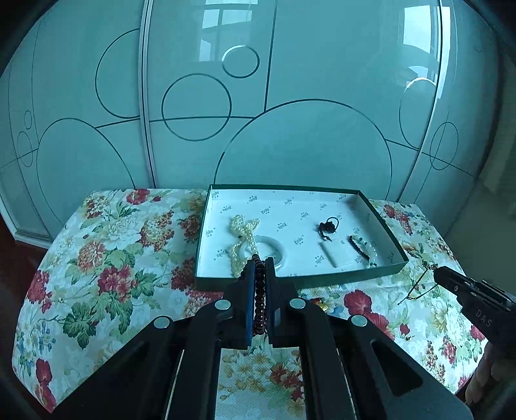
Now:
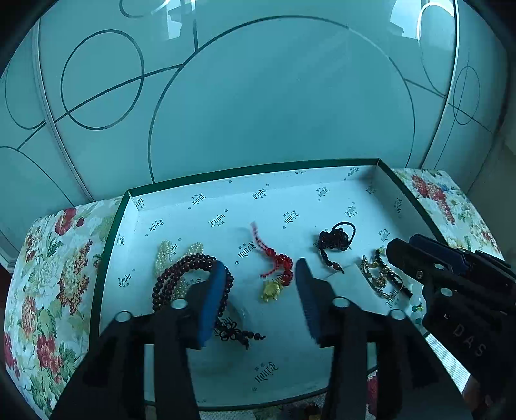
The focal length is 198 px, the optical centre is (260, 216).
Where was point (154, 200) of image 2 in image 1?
[226, 194]
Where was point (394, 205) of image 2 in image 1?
[365, 217]
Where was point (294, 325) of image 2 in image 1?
[306, 259]
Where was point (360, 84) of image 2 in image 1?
[354, 143]
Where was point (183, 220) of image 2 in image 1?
[245, 208]
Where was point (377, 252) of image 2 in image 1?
[350, 237]
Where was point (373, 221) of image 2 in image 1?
[350, 223]
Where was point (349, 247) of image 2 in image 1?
[335, 231]
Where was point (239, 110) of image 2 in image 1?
[280, 152]
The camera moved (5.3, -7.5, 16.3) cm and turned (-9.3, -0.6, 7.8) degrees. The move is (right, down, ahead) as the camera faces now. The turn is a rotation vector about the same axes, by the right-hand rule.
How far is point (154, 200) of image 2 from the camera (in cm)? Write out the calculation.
Same point in image 1: (226, 194)
Lens distortion: too large to triangulate
Depth ≈ 21.0 cm
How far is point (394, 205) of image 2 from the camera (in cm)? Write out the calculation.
Same point in image 1: (365, 217)
Lens distortion: too large to triangulate
Depth ≈ 21.1 cm
